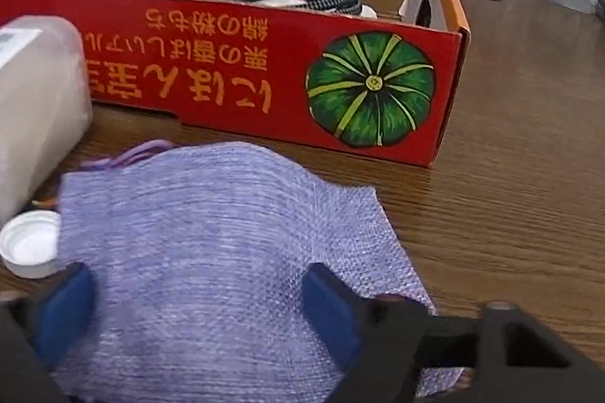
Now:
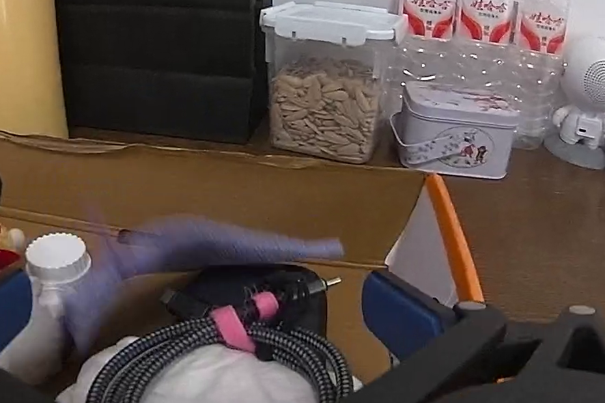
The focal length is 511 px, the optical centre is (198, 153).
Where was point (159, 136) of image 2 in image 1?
out of view
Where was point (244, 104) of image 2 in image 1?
out of view
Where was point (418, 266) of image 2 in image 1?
out of view
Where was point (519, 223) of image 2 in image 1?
[507, 20]
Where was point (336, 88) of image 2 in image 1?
out of view
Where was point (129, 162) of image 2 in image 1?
out of view
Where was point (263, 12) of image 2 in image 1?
out of view
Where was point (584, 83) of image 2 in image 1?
out of view
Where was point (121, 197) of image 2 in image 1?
out of view
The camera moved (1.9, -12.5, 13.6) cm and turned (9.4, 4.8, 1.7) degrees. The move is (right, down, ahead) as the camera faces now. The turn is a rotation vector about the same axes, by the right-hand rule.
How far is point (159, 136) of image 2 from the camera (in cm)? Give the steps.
Match in image 1: out of view, so can't triangulate
Estimated depth ~ 51.7 cm
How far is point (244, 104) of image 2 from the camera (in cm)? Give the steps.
Match in image 1: out of view, so can't triangulate
Estimated depth ~ 47.5 cm
